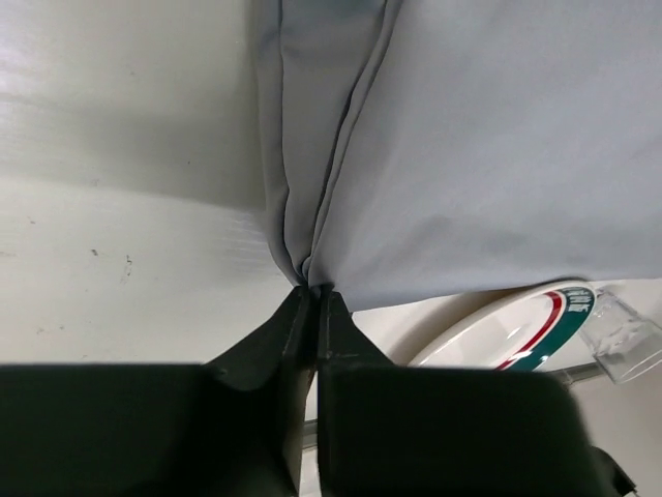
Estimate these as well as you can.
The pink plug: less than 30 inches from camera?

This photo doesn't show any pink plug.

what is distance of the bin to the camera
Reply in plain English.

I don't see any bin in this image.

